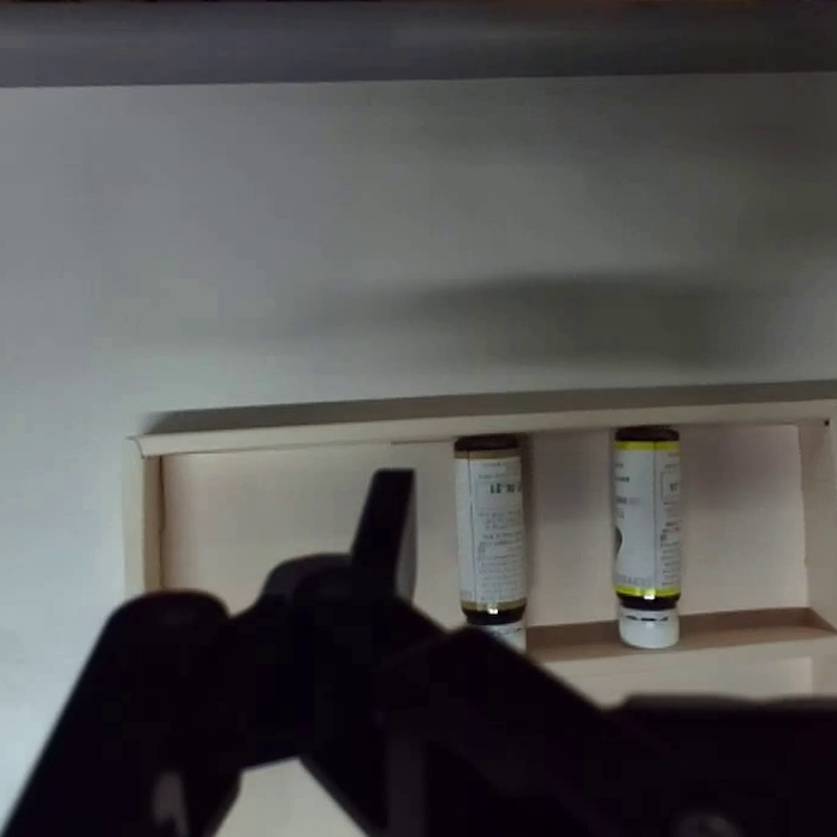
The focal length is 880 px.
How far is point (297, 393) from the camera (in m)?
0.32
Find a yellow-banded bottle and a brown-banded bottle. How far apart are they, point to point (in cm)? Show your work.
Yellow-banded bottle: pixel (647, 512), depth ~ 32.0 cm
Brown-banded bottle: pixel (490, 524), depth ~ 30.8 cm
Gap across the image ~ 5.7 cm
Depth gap = 32.0 - 30.8 = 1.2 cm
Distance = sqrt(gap across the image**2 + depth gap**2) = sqrt(5.7**2 + 1.2**2) = 5.8 cm
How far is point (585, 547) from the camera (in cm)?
33.4
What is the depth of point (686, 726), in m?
0.09
